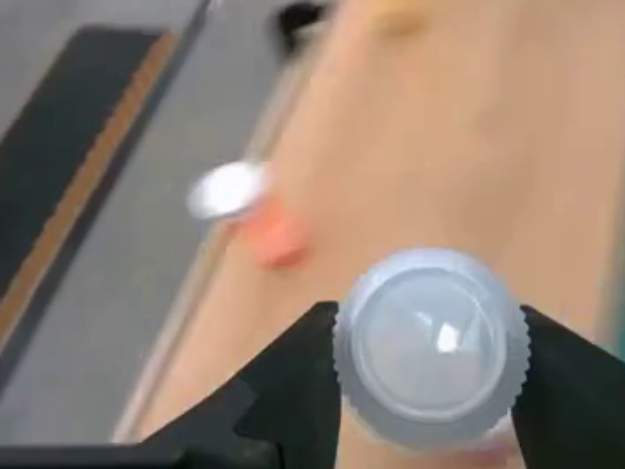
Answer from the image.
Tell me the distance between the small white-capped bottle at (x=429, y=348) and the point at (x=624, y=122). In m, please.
0.24
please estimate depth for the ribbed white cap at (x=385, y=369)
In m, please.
0.09
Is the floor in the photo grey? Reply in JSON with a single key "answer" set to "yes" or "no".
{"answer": "yes"}
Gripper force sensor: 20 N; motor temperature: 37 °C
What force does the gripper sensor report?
20 N
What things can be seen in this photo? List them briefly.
ribbed cap, black gripper fingers, wooden tabletop, blurry orange-and-white object, grey floor
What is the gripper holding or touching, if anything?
a container with a ribbed whitish cap
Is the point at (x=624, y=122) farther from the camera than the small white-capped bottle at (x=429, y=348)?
Yes.
